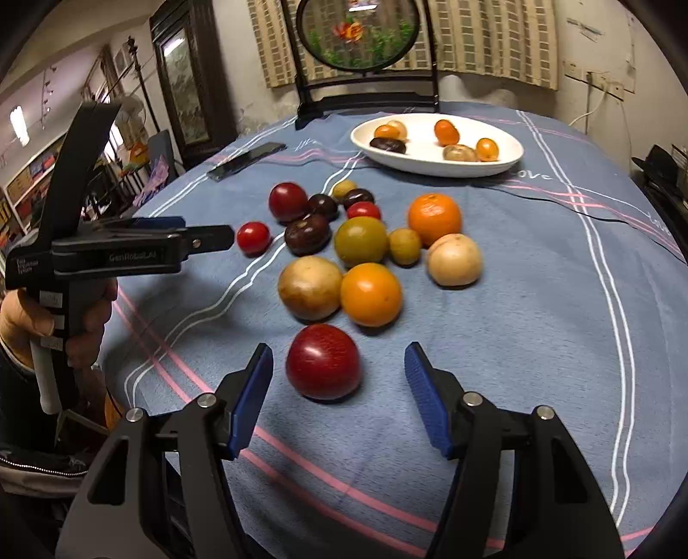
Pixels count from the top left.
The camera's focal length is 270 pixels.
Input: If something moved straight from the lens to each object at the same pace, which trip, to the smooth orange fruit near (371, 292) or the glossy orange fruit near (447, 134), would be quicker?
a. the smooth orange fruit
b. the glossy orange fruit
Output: a. the smooth orange fruit
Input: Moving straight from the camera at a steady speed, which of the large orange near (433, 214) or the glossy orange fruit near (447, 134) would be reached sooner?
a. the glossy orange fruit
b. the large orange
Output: b. the large orange
